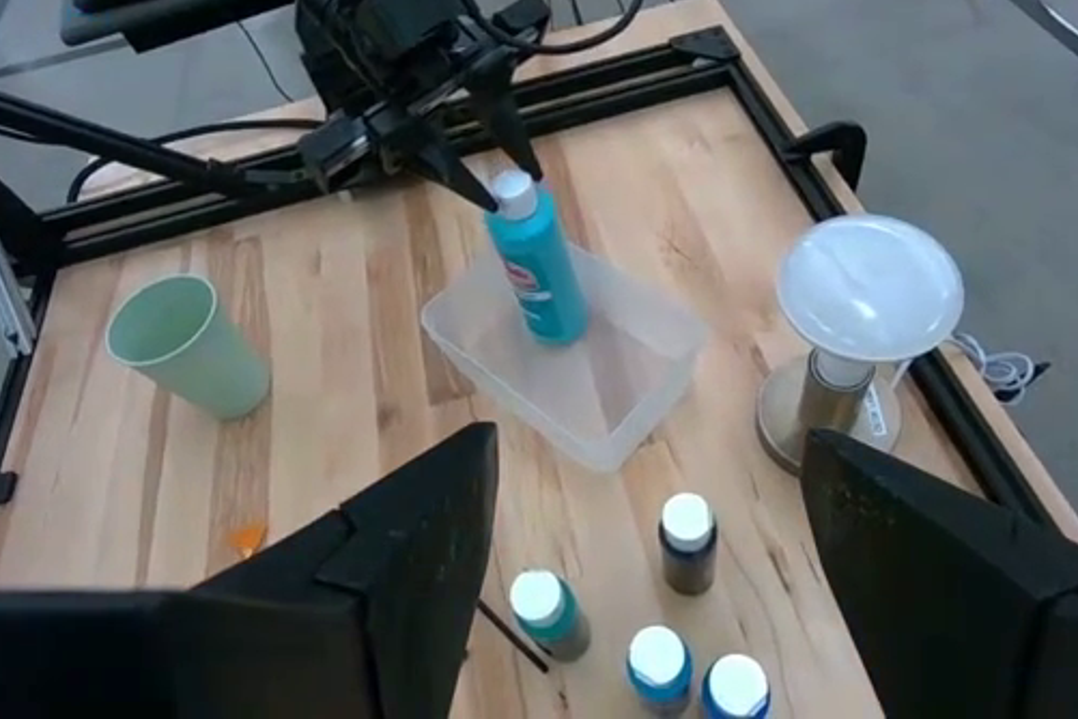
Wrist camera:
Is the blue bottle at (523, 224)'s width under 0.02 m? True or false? False
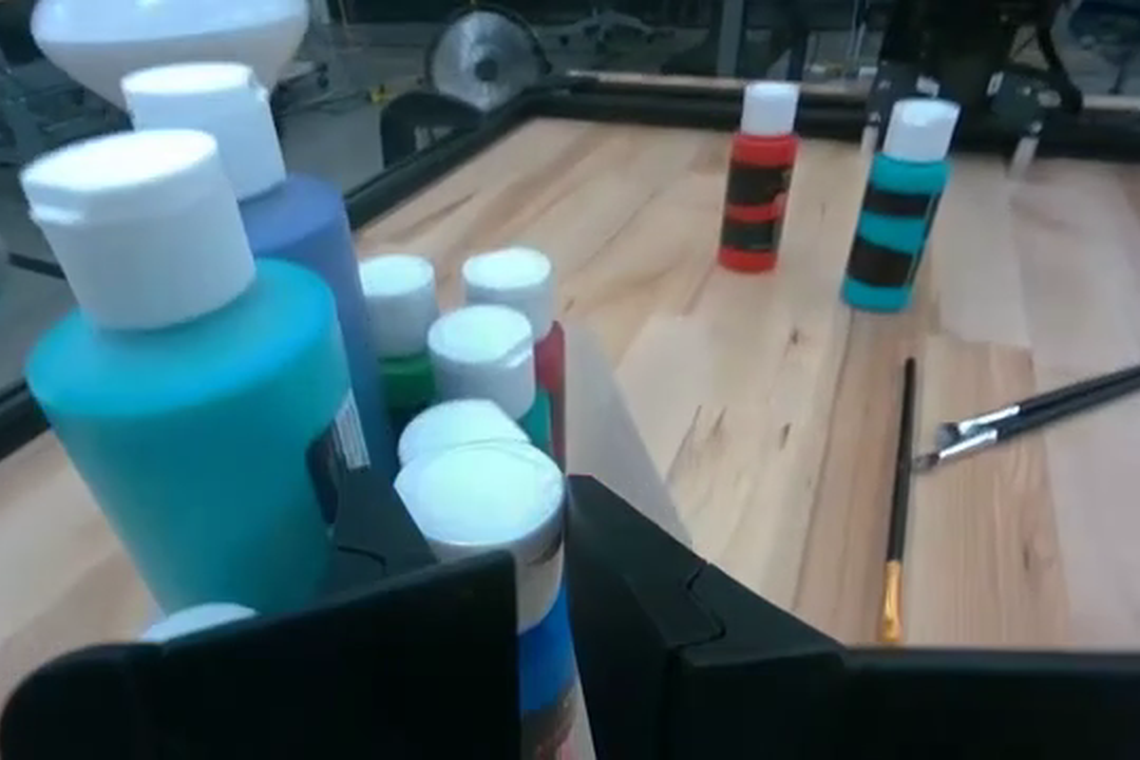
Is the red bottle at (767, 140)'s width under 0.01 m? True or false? False
